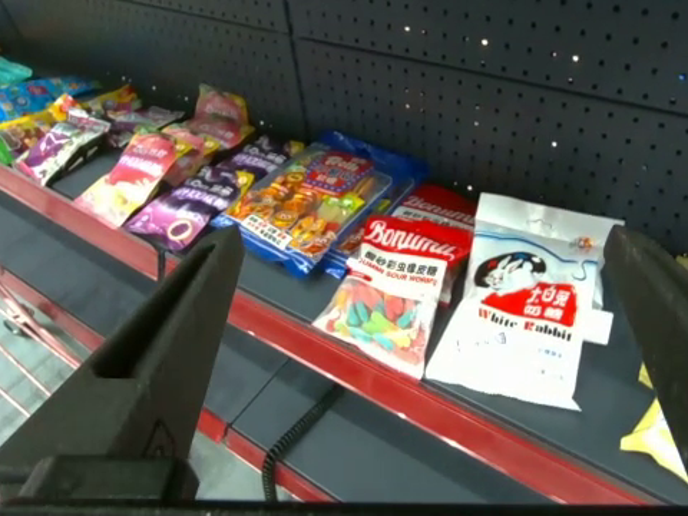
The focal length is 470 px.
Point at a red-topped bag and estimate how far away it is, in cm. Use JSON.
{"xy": [379, 314], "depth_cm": 48.5}
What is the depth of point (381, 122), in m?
0.671
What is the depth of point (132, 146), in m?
0.712
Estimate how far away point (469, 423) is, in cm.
43.5
